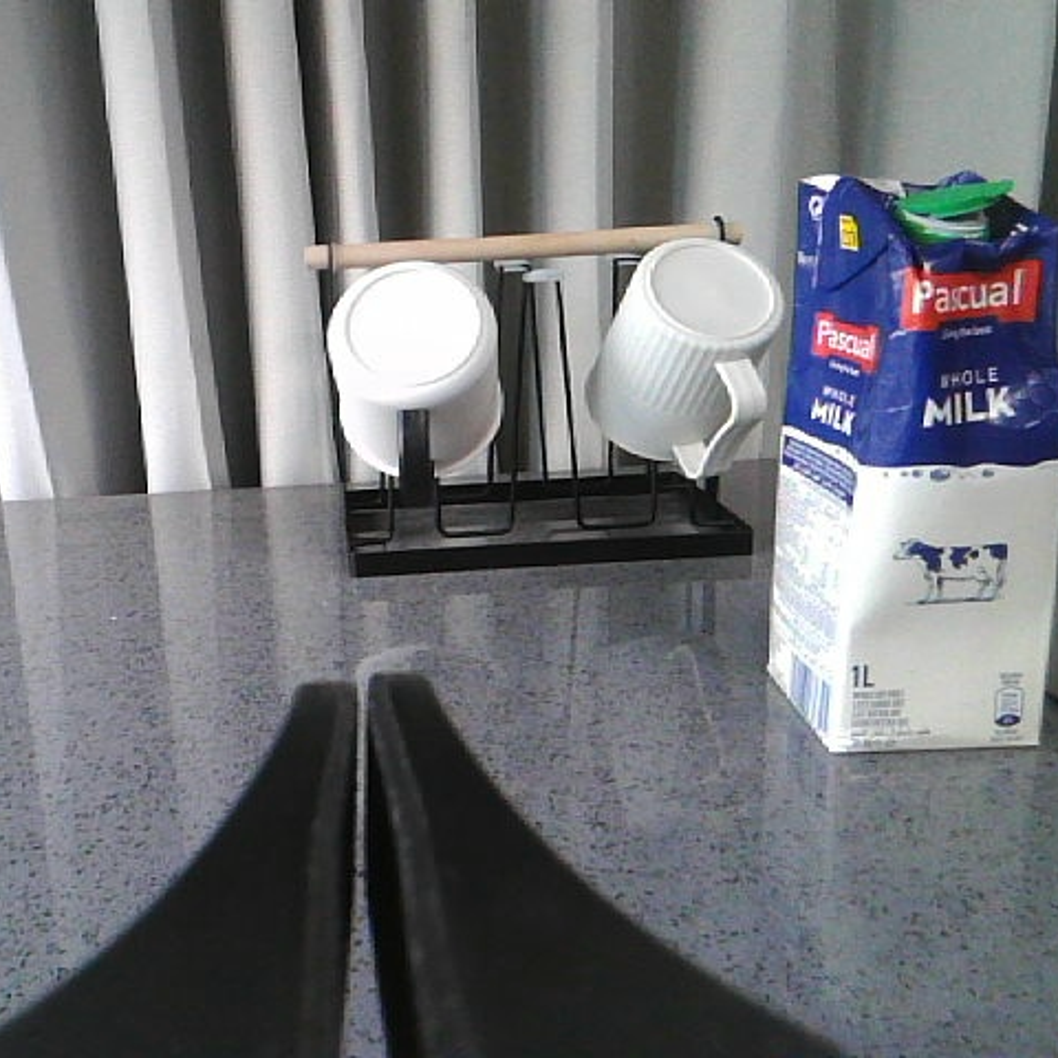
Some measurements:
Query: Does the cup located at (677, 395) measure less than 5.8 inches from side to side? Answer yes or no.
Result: yes
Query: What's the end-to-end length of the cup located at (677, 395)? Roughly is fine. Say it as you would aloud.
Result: five inches
